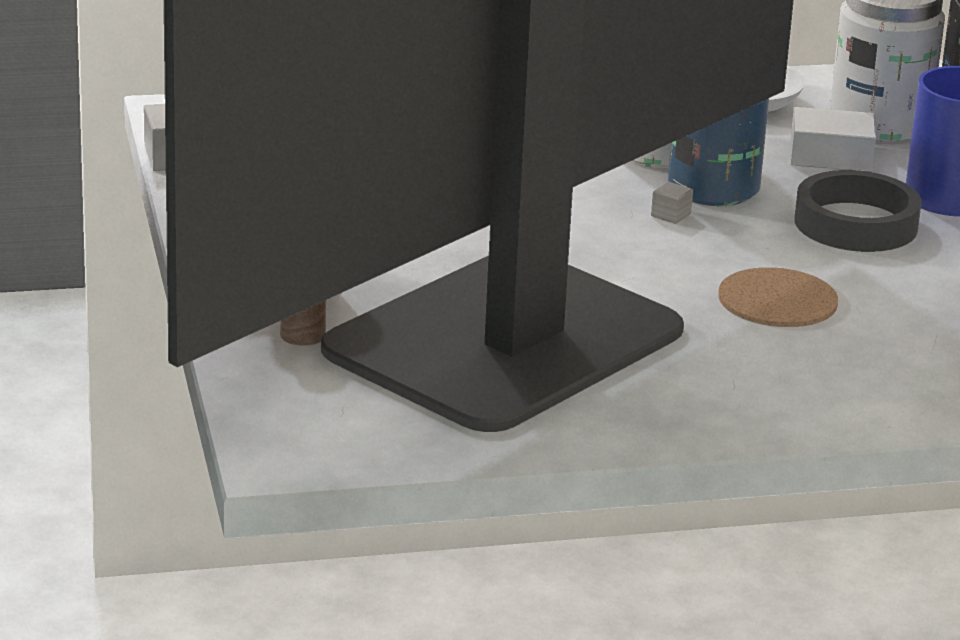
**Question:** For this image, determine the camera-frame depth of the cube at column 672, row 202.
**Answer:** I'd estimate 2.06m.

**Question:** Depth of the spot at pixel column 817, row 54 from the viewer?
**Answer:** It's about 2.76m away.

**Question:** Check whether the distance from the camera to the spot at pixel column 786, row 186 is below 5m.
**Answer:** yes

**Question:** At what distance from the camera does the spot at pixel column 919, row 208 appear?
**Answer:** Approximately 2.06m.

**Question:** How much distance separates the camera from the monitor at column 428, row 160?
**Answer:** 1.75m.

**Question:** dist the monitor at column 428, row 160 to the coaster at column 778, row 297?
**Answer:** Estimated: 0.33m.

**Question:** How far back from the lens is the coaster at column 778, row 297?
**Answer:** The depth is 1.96m.

